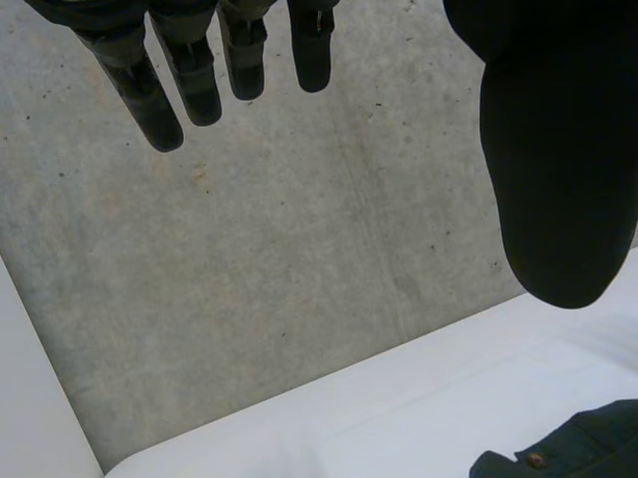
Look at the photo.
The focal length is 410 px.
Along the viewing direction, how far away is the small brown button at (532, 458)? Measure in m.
0.387 m

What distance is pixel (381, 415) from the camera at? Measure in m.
0.585 m

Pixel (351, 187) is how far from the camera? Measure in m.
0.709 m

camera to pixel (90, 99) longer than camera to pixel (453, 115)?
no

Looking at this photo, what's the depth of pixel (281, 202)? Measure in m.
0.690 m

